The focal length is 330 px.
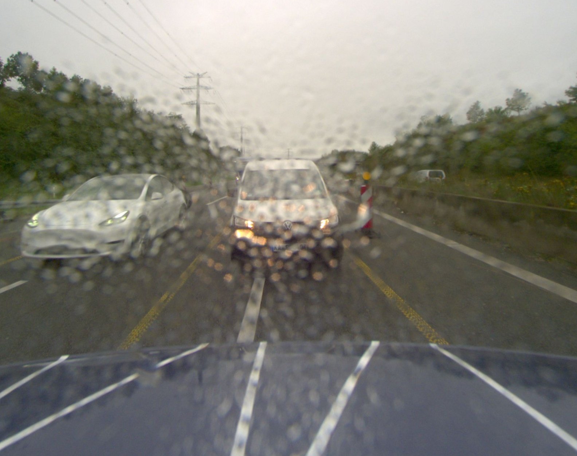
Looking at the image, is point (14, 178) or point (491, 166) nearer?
point (14, 178)

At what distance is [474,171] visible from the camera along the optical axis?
188ft

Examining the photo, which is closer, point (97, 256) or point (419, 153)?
point (97, 256)

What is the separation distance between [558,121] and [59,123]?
6161 cm

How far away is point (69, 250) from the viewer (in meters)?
5.06

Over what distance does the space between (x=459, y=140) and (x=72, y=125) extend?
64.1m

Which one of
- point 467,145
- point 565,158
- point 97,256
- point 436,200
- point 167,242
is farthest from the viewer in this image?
point 467,145

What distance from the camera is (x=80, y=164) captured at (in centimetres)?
3140

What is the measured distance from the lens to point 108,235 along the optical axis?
5.30 m

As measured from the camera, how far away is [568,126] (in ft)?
159

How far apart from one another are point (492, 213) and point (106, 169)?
3631 cm

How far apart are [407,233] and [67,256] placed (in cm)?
749

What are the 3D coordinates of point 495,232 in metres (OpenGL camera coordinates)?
(4.25, -0.03, -7.34)

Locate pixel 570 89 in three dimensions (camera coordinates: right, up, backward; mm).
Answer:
(48022, 23961, -57782)

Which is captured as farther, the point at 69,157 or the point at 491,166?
the point at 491,166

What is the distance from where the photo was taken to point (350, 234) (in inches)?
325

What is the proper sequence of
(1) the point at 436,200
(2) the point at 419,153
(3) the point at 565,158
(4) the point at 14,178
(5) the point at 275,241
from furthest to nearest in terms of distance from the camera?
(2) the point at 419,153
(3) the point at 565,158
(4) the point at 14,178
(1) the point at 436,200
(5) the point at 275,241

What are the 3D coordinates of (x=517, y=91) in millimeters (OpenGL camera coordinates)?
(47814, 29081, -70245)

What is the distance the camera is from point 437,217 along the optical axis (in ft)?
32.3

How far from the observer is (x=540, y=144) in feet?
158

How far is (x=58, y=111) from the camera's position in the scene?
36.5 meters

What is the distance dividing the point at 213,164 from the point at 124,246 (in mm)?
74375

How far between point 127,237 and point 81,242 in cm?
67
